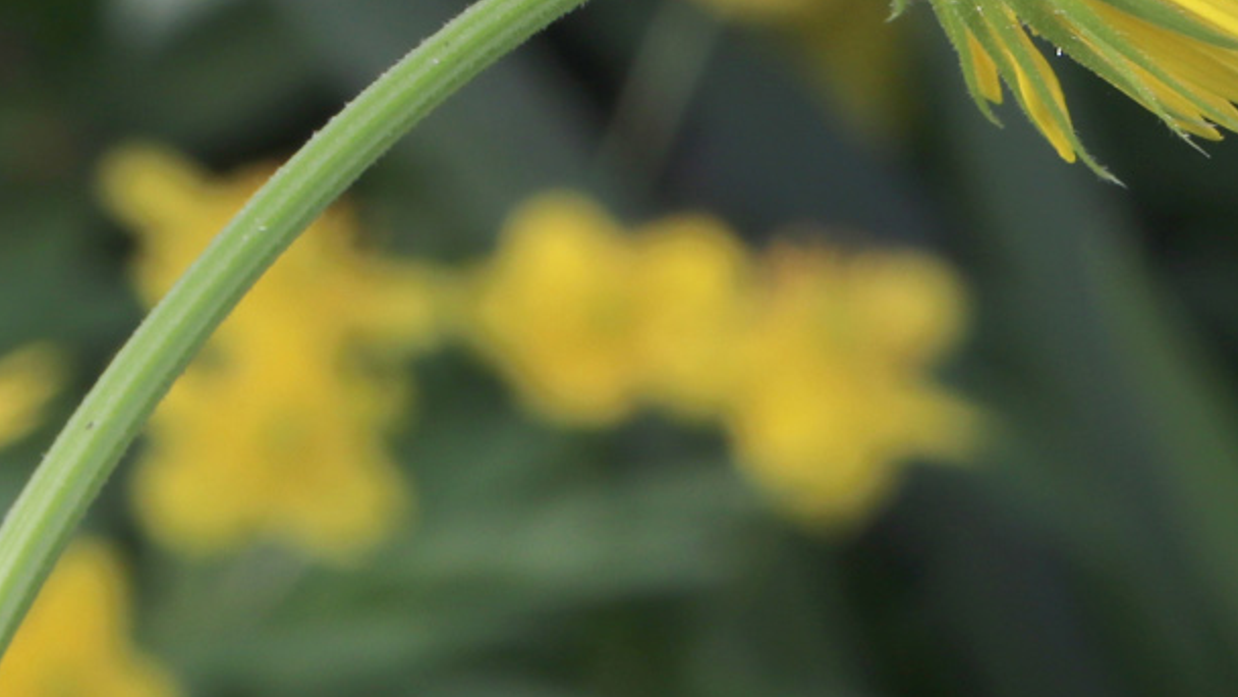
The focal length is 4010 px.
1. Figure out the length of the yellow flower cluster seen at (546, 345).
about 2.8 in
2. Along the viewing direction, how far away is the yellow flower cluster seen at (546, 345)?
about 14.2 in
